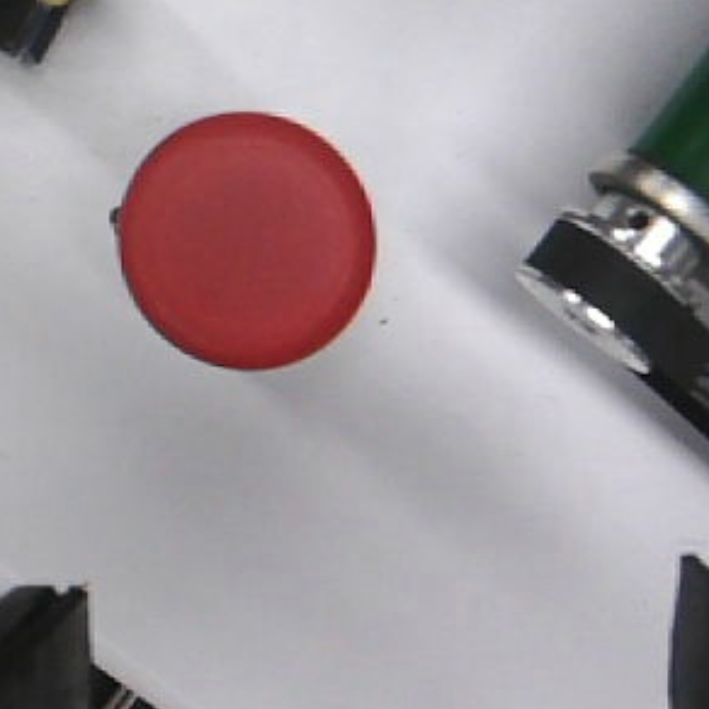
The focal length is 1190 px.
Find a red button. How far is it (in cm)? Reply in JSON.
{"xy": [246, 219], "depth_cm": 17.9}
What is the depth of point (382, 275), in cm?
25.9
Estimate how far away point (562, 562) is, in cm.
27.5
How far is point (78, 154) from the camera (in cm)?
24.7
